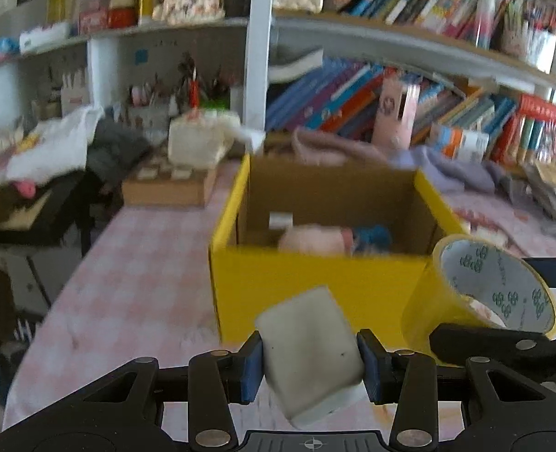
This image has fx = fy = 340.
For this image, determine the depth of the spot at (57, 367). Answer in a sentence.
Answer: I'd say 27.5 cm.
Can you tell me which is farther away, the spot at (509, 373) or the spot at (204, 83)? Answer in a sentence.
Answer: I think the spot at (204, 83).
Quick one: depth of the spot at (321, 204)? Tell me briefly.
Answer: About 46.5 cm from the camera.
Is it the case that the spot at (356, 407) is closer to the camera than the spot at (305, 242)? Answer yes or no.
Answer: yes
Give me the depth of the spot at (44, 272). Answer in a sentence.
Answer: The depth is 99.6 cm.
Distance between the spot at (509, 373) and the spot at (305, 242) please
Answer in a sentence.
Answer: I'd say 28.0 cm.
How much distance lies between the spot at (321, 204) and the spot at (356, 407), point to point? Tell me briefly.
Answer: Close to 27.6 cm.
